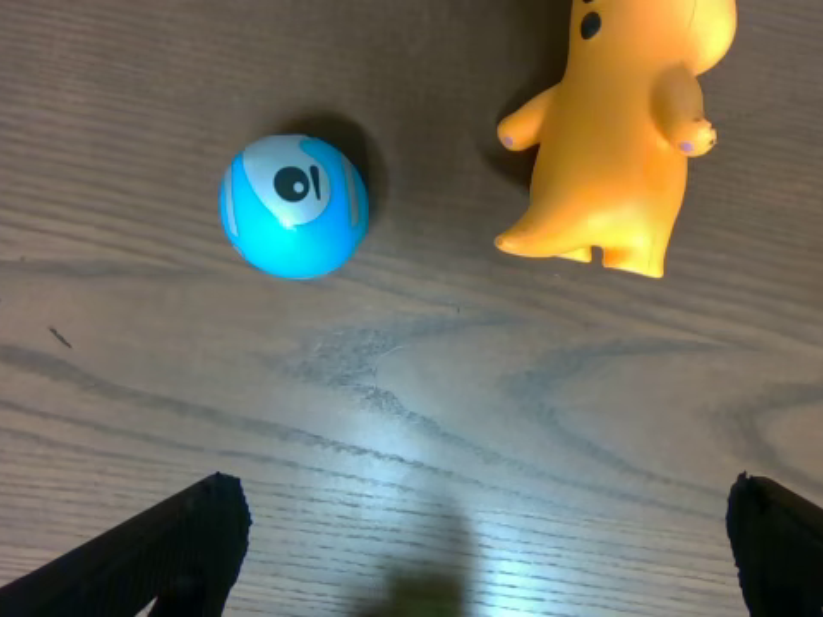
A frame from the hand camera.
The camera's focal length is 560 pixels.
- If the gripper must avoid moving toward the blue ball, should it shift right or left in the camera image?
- Right
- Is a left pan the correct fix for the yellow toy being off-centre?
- No
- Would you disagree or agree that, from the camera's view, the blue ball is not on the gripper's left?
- Disagree
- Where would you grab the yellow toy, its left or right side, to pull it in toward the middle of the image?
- Left
